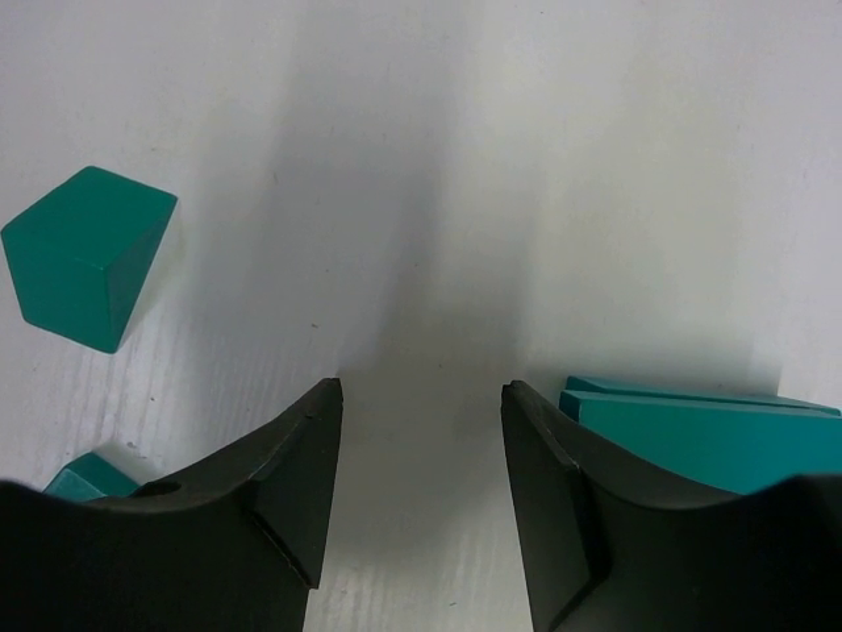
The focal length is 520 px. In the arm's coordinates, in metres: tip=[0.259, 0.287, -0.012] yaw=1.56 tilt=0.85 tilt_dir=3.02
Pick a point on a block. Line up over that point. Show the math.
Block: at (80, 249)
Where the gripper would land: (418, 394)
Error right in the picture ≈ -0.083 m
Error up in the picture ≈ 0.040 m
Picture right, in the arm's axes = (cos(yaw), sin(yaw)) = (cos(1.56), sin(1.56)) = (0.011, 1.000)
Picture up, in the arm's axes = (-sin(yaw), cos(yaw)) = (-1.000, 0.011)
Move = error right × picture right + error up × picture up = -0.083 × (0.011, 1.000) + 0.040 × (-1.000, 0.011) = (-0.041, -0.083) m
Goal = tip + move = (0.259, 0.287) + (-0.041, -0.083) = (0.218, 0.204) m
Length of the move = √((-0.041)² + (-0.083)²) = 0.093 m
Lined up already (within 0.02 m)? 0.093 ≥ 0.02, so no
